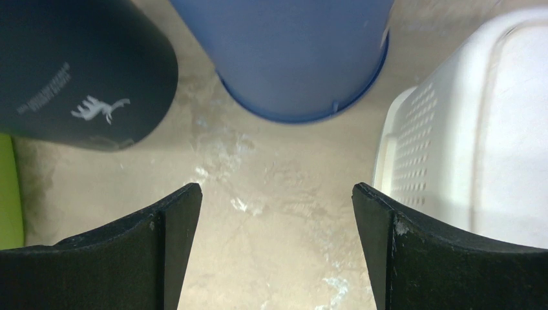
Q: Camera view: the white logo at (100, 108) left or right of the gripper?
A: left
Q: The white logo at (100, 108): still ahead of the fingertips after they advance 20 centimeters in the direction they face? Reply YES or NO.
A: NO
